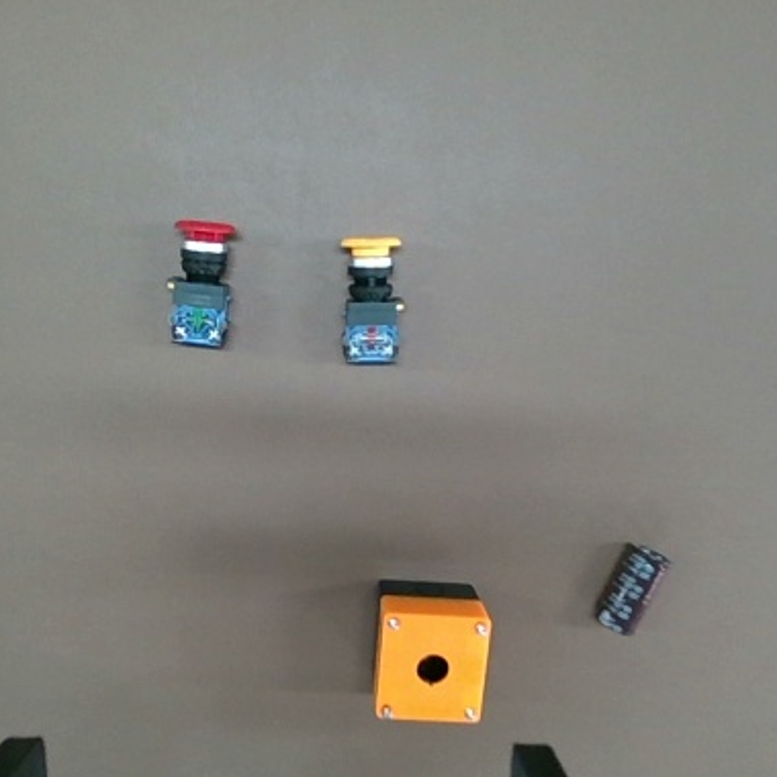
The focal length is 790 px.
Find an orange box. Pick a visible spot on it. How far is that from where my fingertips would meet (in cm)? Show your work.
Where the fingertips would meet: at (286, 763), depth ≈ 16.4 cm
Orange box: at (436, 626), depth ≈ 52.8 cm
Forward = object depth - fingertip depth = 52.8 - 16.4 = 36.4 cm
Right of the fingertips ≈ 7.6 cm
Down from the fingertips ≈ 4.1 cm
Total distance = sqrt(forward^2 + right^2 + down^2) = sqrt(36.4^2 + 7.6^2 + 4.1^2) = 37.4 cm
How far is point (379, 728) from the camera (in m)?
0.614
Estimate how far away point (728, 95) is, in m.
0.505
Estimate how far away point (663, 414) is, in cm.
55.6
